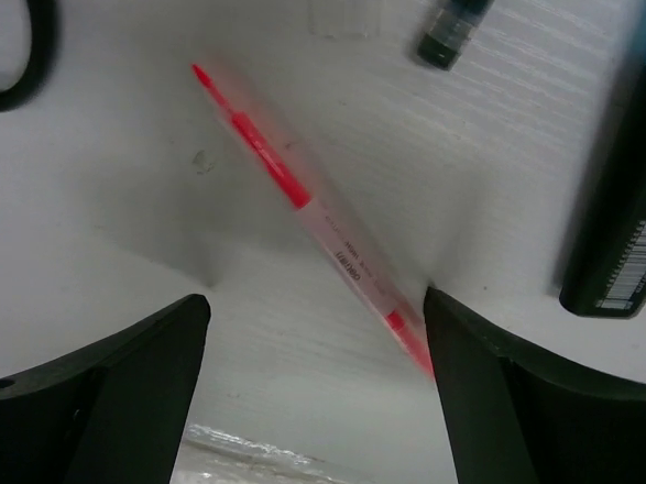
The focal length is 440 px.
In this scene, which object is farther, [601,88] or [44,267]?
[44,267]

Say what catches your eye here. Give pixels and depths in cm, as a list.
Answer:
- dark pen [459, 20]: 9.5 cm
- blue-capped marker [626, 197]: 10.7 cm
- thin pink pen [307, 209]: 13.2 cm

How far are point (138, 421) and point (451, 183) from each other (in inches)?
3.91

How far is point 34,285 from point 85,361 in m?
0.10

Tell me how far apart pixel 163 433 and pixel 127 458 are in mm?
19

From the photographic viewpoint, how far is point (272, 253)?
0.14 meters

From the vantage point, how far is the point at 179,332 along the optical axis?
12.1cm

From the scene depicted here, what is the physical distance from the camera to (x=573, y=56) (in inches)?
3.95

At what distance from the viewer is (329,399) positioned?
0.618 ft

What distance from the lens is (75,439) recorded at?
7.3 cm

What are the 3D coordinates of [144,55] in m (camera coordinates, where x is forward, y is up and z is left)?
(0.111, 0.048, 0.046)

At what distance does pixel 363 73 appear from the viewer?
0.11 metres

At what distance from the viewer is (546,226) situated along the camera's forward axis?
12.7 cm

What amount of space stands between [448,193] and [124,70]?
0.09 meters

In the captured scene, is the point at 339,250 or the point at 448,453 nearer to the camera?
the point at 339,250

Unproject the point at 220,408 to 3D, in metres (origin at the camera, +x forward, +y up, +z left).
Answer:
(0.201, -0.077, 0.047)

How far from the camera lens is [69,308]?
0.17 m

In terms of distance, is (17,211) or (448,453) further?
(448,453)
